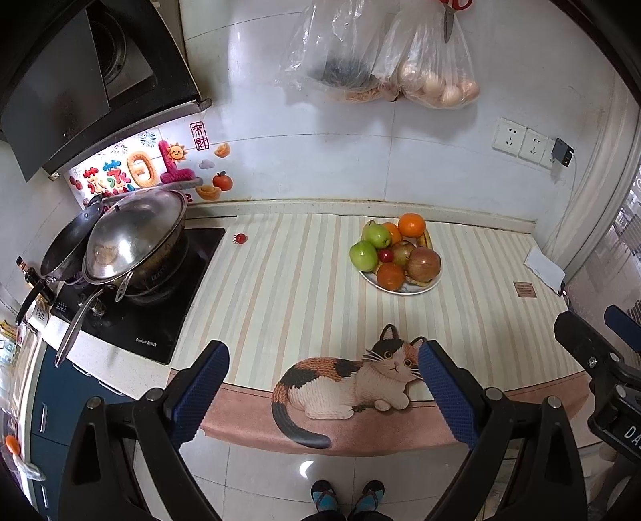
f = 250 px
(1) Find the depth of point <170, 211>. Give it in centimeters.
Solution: 46.5 centimetres.
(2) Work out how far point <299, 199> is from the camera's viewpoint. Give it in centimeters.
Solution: 65.2 centimetres.
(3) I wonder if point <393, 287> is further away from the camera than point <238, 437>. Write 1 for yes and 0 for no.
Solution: 1
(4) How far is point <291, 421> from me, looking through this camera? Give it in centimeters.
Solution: 34.8 centimetres.
